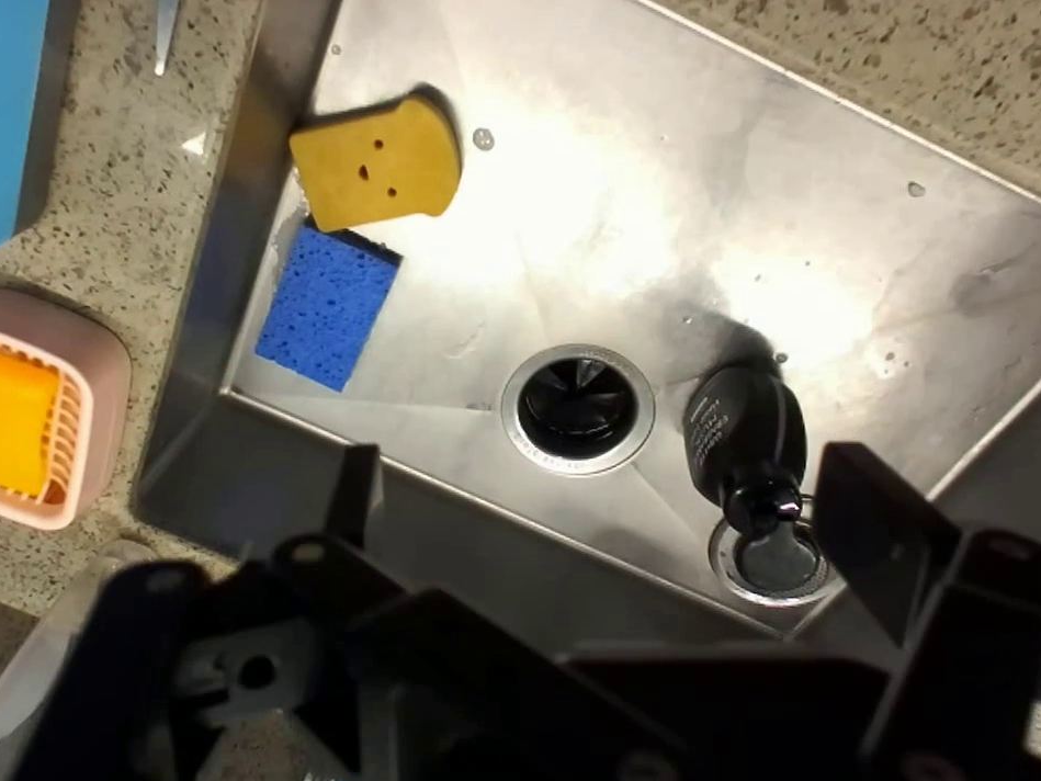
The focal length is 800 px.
<question>If sunlight bounced off a mirror at the yellow sponge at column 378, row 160 and landed on the black bottle at column 744, row 429, which way in the frame would the reflected light travel, left or right?</question>
<answer>Right.</answer>
<question>To crop away whatever lies beyond the black bottle at column 744, row 429, on the side opposite the yellow sponge, which edge of the image would you trim, left or right?</question>
<answer>Right.</answer>
